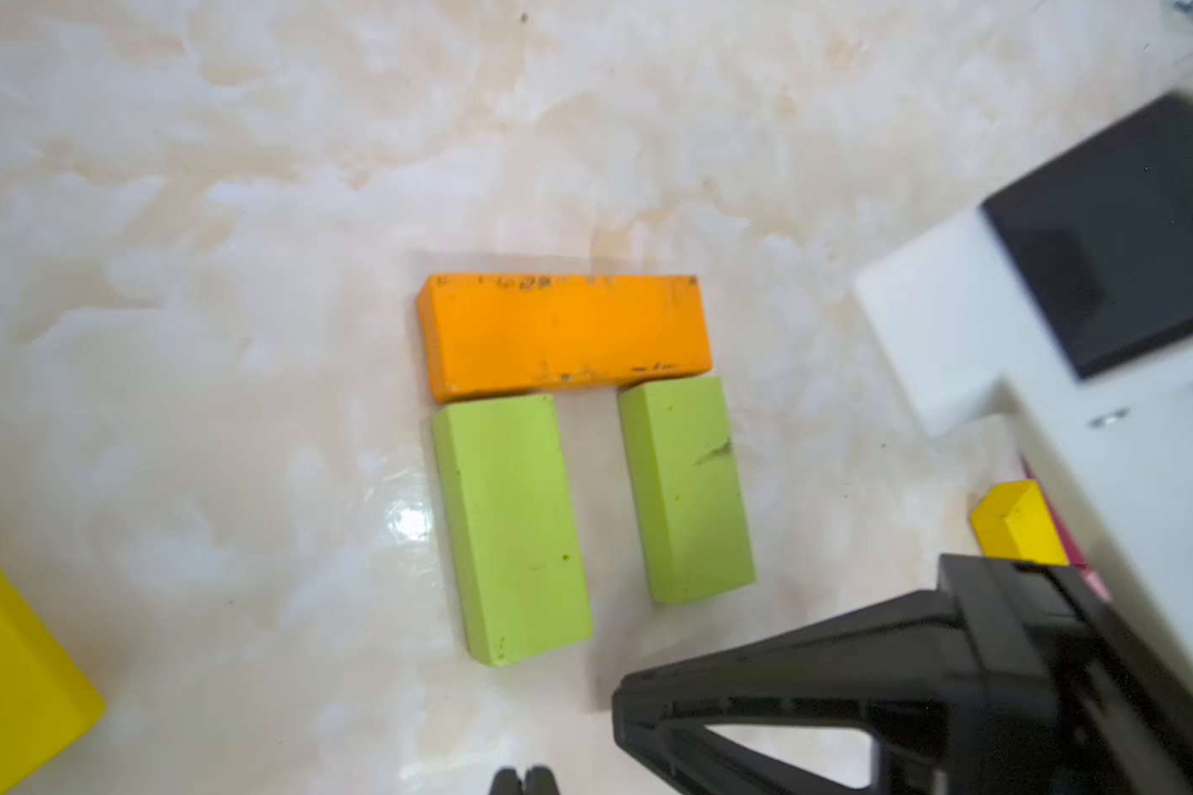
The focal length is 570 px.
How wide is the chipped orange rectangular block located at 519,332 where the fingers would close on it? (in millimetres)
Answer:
28 mm.
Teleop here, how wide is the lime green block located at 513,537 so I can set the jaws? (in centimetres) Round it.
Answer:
3 cm.
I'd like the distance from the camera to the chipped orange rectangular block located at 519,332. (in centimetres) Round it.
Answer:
15 cm.
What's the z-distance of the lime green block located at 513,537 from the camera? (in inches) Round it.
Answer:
6 in.
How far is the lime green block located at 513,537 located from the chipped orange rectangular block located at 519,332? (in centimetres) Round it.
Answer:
5 cm.
